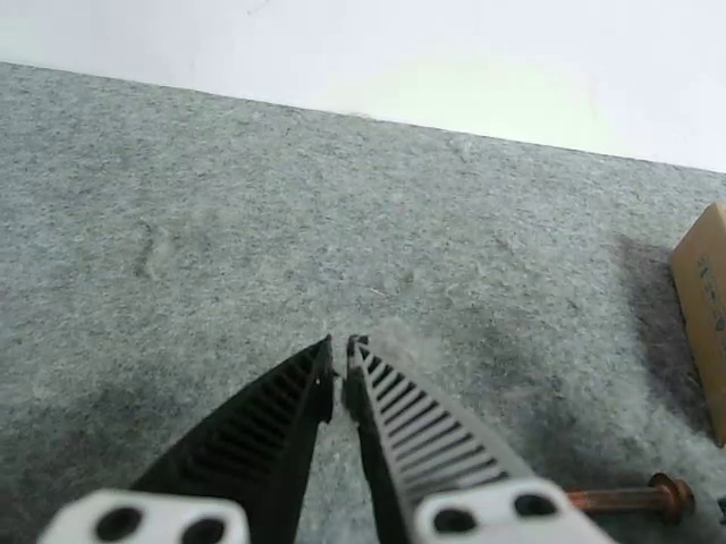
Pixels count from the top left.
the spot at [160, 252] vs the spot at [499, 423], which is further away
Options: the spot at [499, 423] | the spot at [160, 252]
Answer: the spot at [160, 252]
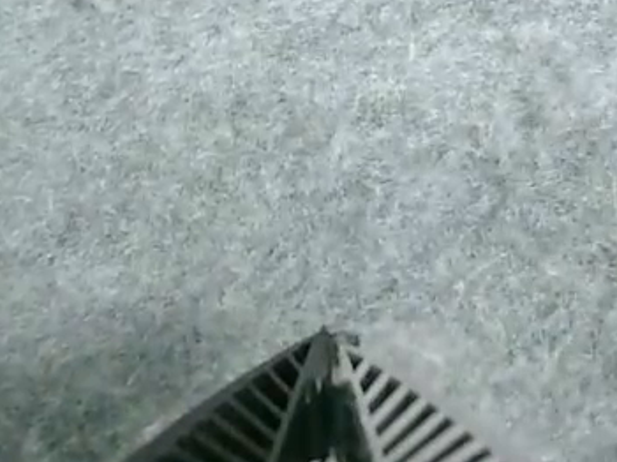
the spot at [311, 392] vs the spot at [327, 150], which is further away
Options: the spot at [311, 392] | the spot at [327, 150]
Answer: the spot at [327, 150]
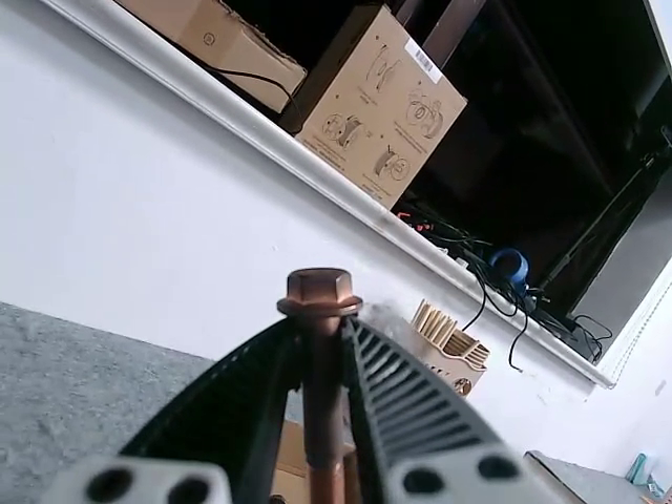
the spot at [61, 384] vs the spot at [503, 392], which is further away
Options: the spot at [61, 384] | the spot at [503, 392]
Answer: the spot at [503, 392]
